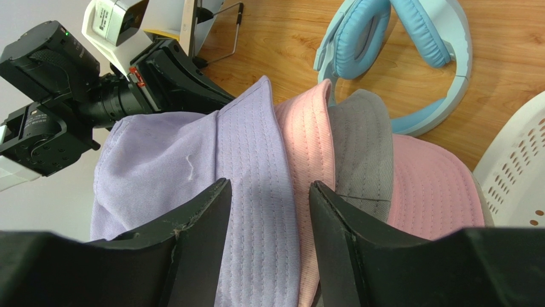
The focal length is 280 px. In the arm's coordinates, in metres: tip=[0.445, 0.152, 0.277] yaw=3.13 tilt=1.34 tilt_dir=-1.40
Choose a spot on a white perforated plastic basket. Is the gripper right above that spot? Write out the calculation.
White perforated plastic basket: pixel (509, 169)
Spot straight below the gripper: (270, 185)
Error right in the image ≈ 0.119 m
Error up in the image ≈ 0.033 m
Image right, in the arm's axes = (cos(yaw), sin(yaw)) = (cos(3.13), sin(3.13)) = (-1.000, 0.012)
Image up, in the arm's axes = (-sin(yaw), cos(yaw)) = (-0.012, -1.000)
Move = error right × image right + error up × image up = 0.119 × (-1.000, 0.012) + 0.033 × (-0.012, -1.000) = (-0.119, -0.032) m
New position = tip + move = (0.445, 0.152) + (-0.119, -0.032) = (0.326, 0.120) m
Distance to move = √((-0.119)² + (-0.032)²) = 0.123 m
Lined up (within 0.02 m)? 0.123 ≥ 0.02, so no
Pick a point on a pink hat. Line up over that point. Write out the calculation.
Pink hat: pixel (301, 112)
Spot straight below the gripper: (270, 185)
Error right in the image ≈ 0.019 m
Error up in the image ≈ 0.043 m
Image right, in the arm's axes = (cos(yaw), sin(yaw)) = (cos(3.13), sin(3.13)) = (-1.000, 0.012)
Image up, in the arm's axes = (-sin(yaw), cos(yaw)) = (-0.012, -1.000)
Move = error right × image right + error up × image up = 0.019 × (-1.000, 0.012) + 0.043 × (-0.012, -1.000) = (-0.020, -0.043) m
New position = tip + move = (0.445, 0.152) + (-0.020, -0.043) = (0.425, 0.109) m
Distance to move = √((-0.020)² + (-0.043)²) = 0.047 m
Lined up before the move (within 0.02 m)? 0.047 ≥ 0.02, so no
